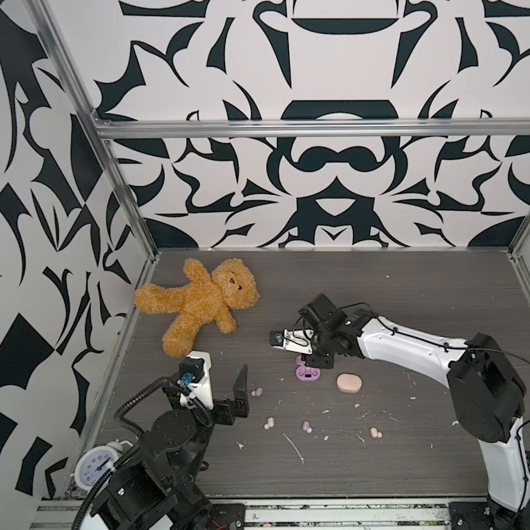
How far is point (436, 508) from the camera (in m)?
0.785
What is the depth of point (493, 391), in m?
0.546
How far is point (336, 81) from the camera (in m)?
0.885
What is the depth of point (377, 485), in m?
0.813
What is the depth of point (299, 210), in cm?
117.8
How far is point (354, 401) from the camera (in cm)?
92.5
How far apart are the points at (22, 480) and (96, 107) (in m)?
0.823
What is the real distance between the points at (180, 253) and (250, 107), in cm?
53.3
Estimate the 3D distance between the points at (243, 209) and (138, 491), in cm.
83.4
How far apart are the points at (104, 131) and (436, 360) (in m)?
0.943
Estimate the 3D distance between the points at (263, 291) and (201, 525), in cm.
60.4
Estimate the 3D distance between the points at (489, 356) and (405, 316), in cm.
54.3
